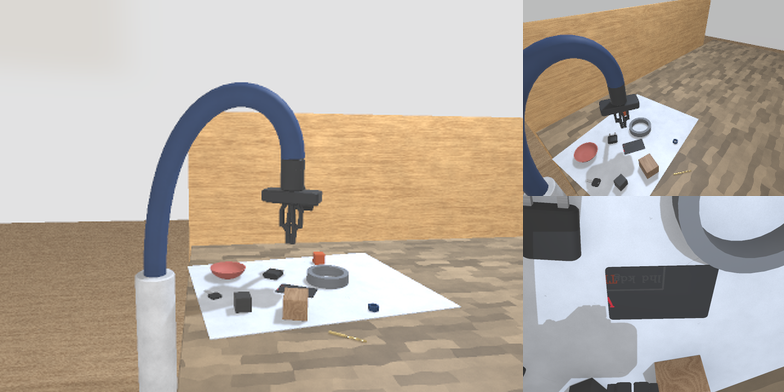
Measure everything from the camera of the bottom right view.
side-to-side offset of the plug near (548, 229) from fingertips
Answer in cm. My estimate is 5.0 cm to the left.
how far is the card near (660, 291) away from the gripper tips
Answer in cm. About 10.4 cm straight-line.
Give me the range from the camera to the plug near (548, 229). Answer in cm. Estimated at 15.3 cm.
